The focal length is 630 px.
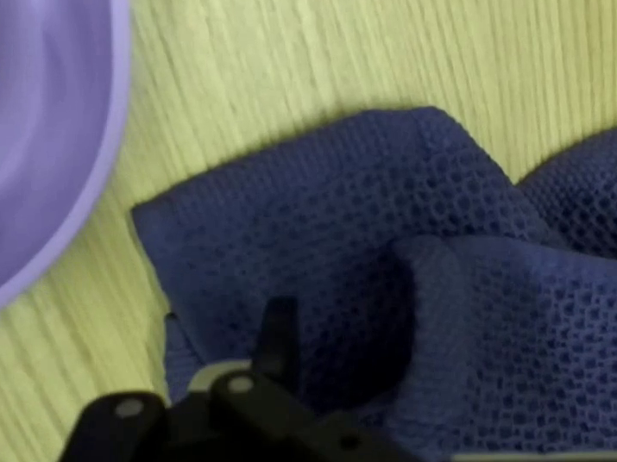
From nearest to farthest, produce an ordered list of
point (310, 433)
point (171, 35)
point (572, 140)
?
point (310, 433) < point (171, 35) < point (572, 140)

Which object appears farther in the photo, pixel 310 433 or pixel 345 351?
pixel 345 351

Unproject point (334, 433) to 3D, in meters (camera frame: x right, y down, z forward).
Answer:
(0.004, 0.030, 0.093)

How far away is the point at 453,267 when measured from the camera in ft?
0.573

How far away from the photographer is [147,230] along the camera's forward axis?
0.169m

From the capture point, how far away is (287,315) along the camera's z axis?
0.479 ft

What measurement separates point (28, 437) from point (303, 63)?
126 mm

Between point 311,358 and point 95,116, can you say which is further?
point 311,358

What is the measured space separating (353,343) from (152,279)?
0.059m

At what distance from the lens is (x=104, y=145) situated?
140 millimetres

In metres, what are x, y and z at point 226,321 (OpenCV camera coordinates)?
(-0.022, 0.025, 0.174)

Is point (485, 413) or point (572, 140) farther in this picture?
point (572, 140)

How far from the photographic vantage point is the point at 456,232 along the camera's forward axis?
185 mm

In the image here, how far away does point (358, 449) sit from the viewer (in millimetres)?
90

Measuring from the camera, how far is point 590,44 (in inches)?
8.25

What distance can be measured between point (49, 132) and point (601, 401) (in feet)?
0.542

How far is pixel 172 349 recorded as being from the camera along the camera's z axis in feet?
0.579

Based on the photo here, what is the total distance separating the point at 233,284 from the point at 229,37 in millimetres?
65

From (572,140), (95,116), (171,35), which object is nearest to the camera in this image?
(95,116)

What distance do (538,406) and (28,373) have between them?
0.453ft

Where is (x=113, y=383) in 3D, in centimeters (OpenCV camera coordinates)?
(-5.4, 4.3, 17.9)

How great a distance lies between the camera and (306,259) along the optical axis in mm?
177
